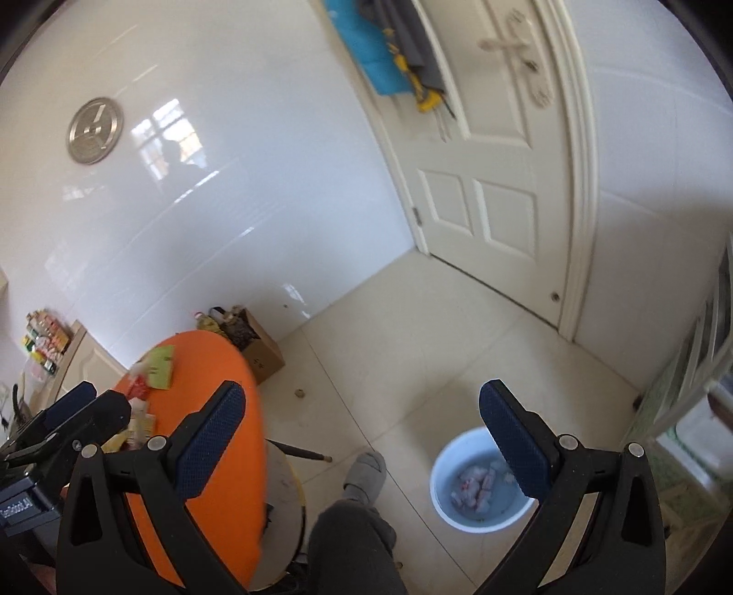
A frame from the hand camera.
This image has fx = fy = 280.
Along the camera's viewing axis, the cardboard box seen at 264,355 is 45.7 inches out.
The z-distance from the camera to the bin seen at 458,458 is 23.1 inches.
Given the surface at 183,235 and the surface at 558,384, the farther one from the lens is the surface at 183,235.
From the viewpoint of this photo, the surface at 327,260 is 52.6 inches away.
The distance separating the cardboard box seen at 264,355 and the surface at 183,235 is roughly 24.3 inches.
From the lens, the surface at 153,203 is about 33.3 inches away.
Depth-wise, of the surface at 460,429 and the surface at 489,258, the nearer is the surface at 460,429.
